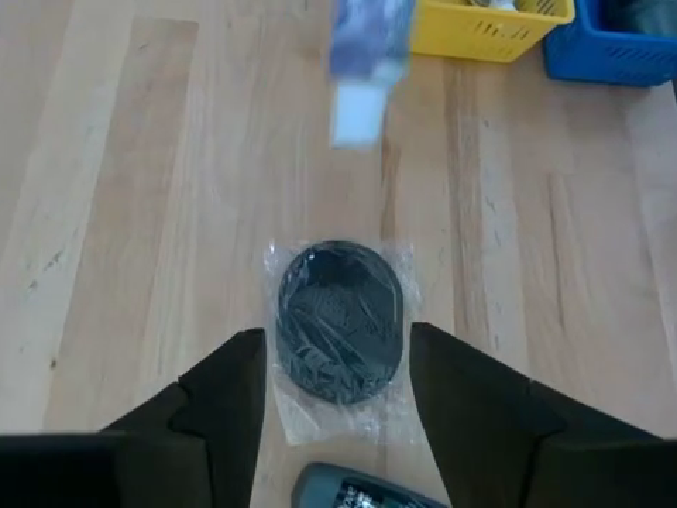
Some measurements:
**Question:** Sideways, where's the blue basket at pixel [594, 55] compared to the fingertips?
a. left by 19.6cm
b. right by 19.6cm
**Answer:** b

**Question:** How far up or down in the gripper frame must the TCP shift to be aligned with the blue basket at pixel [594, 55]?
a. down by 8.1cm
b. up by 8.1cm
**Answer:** b

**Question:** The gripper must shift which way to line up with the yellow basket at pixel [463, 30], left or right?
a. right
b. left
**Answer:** a

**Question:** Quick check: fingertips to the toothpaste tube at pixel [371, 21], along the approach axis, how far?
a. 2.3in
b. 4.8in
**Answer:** a

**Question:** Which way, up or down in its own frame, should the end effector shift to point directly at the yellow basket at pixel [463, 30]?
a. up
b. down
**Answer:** a

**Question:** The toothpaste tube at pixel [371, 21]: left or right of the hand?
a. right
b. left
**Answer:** a

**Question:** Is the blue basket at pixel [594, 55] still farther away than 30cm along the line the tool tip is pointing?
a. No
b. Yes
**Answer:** a

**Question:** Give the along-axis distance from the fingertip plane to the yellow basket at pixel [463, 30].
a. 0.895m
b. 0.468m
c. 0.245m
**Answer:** c

